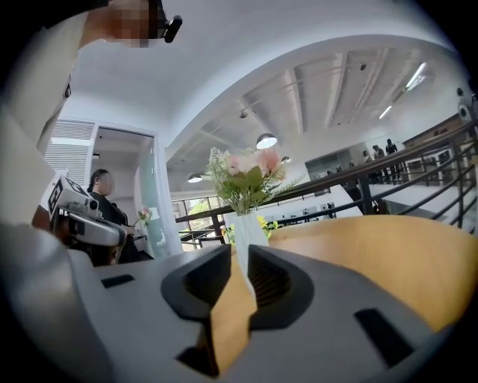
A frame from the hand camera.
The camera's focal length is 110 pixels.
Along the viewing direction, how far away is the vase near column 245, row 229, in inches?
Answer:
The vase near column 245, row 229 sits about 7.4 in away.
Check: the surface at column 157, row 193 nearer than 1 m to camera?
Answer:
No
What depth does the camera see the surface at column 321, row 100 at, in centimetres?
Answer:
It's 268.5 cm away.
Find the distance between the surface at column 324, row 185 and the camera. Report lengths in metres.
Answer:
0.614 m.
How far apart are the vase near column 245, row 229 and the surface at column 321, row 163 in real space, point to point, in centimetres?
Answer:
My estimate is 621.4 cm.
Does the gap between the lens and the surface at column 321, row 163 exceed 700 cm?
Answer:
No
